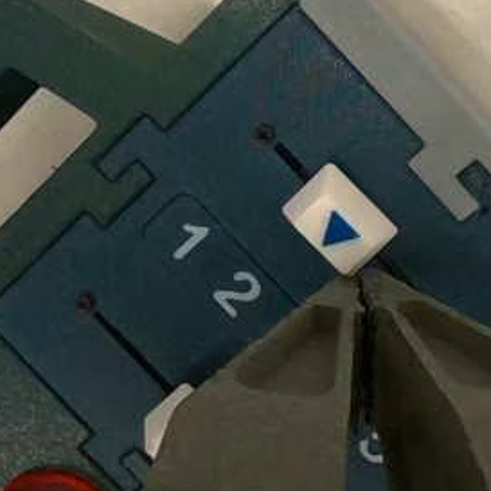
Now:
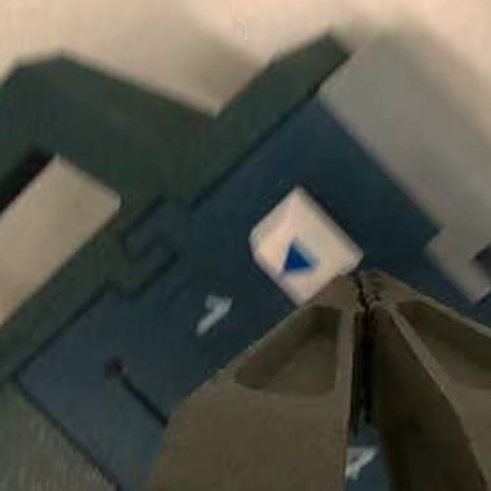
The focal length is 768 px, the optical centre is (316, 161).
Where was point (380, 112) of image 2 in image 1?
[361, 23]
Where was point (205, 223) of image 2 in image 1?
[182, 144]
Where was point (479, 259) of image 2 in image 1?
[465, 174]
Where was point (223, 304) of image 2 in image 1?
[200, 232]
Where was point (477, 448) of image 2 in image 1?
on the gripper
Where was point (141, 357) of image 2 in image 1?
[114, 288]
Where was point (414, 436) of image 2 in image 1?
on the gripper
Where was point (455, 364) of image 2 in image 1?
on the gripper
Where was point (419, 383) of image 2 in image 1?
on the gripper
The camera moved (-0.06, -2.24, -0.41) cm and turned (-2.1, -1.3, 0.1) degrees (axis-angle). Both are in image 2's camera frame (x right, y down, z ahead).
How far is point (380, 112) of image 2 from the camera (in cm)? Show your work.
Same point in image 1: (361, 23)
Lens distortion: small
Without the rotation = (361, 23) rotated by (2.1, 1.3, -0.1) degrees = (379, -7)
Parallax in y = -7 - 112 = -119 px
Pixels from centre = -7 - 161 = -168 px
Depth = (focal length × move down - pixels from centre × move ahead) / parallax = (768 × (-2.24) - (-168) × (-0.41)) / (-119) = (-1720.32 - 68.88) / (-119) = -1789.2 / (-119) = 15.0 cm
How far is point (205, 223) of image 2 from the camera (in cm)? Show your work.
Same point in image 1: (182, 144)
Lens distortion: small
Without the rotation = (182, 144) rotated by (2.1, 1.3, -0.1) degrees = (200, 116)
Parallax in y = 116 - 223 = -107 px
Pixels from centre = 116 - 161 = -45 px
Depth = (focal length × move down - pixels from centre × move ahead) / parallax = (768 × (-2.24) - (-45) × (-0.41)) / (-107) = (-1720.32 - 18.45) / (-107) = -1738.77 / (-107) = 16.3 cm
